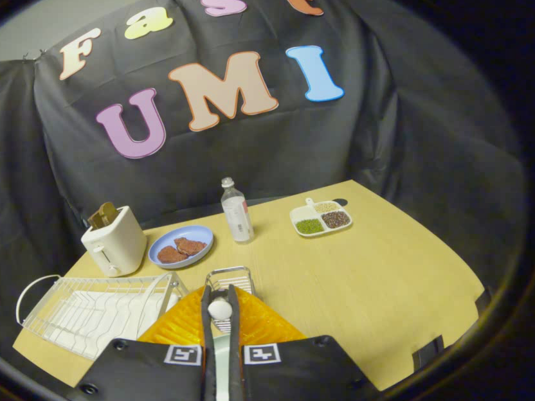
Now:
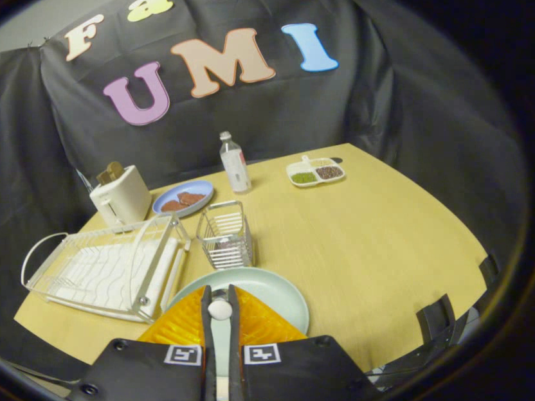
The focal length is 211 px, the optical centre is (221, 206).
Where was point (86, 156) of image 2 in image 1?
[78, 188]
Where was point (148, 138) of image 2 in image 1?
[142, 173]
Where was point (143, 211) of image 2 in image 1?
[138, 257]
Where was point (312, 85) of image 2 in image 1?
[316, 117]
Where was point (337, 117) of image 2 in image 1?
[342, 152]
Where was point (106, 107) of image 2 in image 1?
[99, 136]
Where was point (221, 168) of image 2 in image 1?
[221, 211]
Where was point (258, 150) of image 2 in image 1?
[259, 188]
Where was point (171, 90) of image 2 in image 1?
[167, 122]
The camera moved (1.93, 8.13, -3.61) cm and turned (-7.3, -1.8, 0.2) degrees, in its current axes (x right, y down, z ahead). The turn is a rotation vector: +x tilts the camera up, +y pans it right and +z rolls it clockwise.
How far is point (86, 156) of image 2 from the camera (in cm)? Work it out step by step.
In image 1: (78, 188)
Lens distortion: too large to triangulate
Estimated depth ≈ 88.8 cm
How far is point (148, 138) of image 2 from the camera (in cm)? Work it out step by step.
In image 1: (142, 173)
Lens distortion: too large to triangulate
Estimated depth ≈ 83.1 cm
